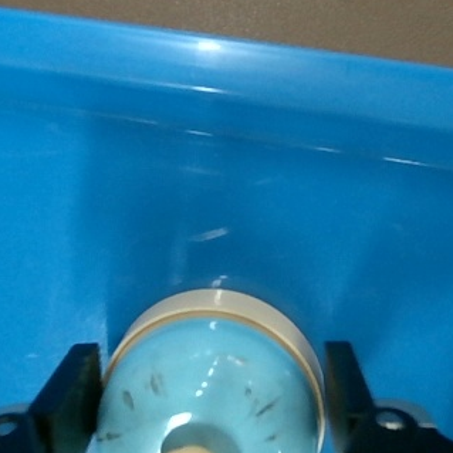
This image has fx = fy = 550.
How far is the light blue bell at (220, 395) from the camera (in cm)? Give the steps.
True size ~ 5.4 cm
Edge pixels: (102, 395), (323, 395)
Size in the image = 323 - 102 = 221 px
Depth = focal length * true size / size in the image = 550 * 5.4 / 221 = 13.4 cm
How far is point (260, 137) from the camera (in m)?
0.156
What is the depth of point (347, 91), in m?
0.125
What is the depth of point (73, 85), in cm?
14.3
